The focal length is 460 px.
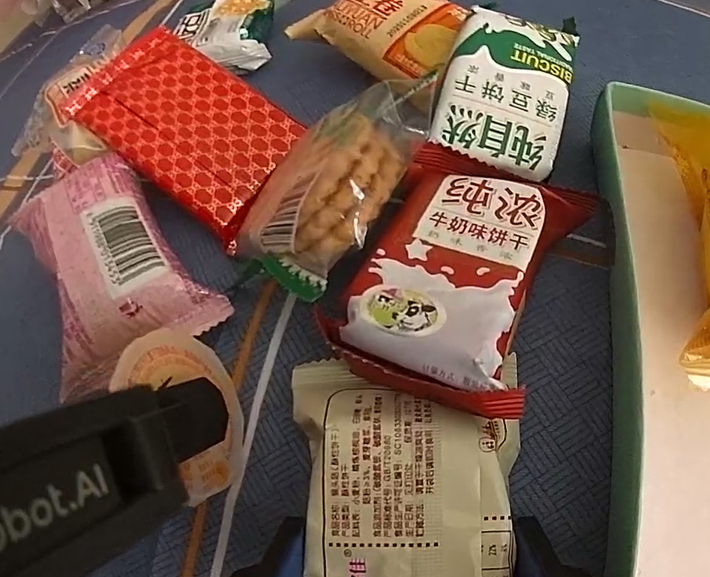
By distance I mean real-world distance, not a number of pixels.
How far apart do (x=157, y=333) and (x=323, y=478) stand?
2.32 inches

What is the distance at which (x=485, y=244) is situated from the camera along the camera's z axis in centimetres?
11.4

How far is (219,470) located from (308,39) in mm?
185

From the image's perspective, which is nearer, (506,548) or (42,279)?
(506,548)

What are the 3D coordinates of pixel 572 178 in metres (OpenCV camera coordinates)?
(0.075, -0.043, 0.150)

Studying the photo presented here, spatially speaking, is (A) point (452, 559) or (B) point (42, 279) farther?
(B) point (42, 279)

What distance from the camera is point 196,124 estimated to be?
16.8 cm

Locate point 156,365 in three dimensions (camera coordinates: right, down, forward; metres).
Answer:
(-0.052, 0.017, 0.111)

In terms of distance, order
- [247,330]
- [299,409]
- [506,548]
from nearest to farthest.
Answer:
[506,548], [299,409], [247,330]

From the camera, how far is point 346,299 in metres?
0.109

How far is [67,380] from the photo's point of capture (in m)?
0.127

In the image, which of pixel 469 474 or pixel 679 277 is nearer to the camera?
pixel 469 474

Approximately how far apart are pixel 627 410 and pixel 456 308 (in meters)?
0.051

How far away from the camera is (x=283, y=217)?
115 mm

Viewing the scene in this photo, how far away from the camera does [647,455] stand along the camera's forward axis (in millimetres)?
104

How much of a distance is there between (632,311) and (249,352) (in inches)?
4.41

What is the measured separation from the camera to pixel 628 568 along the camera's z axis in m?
0.073

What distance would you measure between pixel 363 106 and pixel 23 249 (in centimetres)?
19.3

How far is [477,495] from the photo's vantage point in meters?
0.096

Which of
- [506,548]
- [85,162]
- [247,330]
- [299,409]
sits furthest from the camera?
[85,162]

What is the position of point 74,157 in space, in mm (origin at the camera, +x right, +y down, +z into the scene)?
(-123, -65, 172)

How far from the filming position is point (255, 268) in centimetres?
15.3

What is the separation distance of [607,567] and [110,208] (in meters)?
0.186
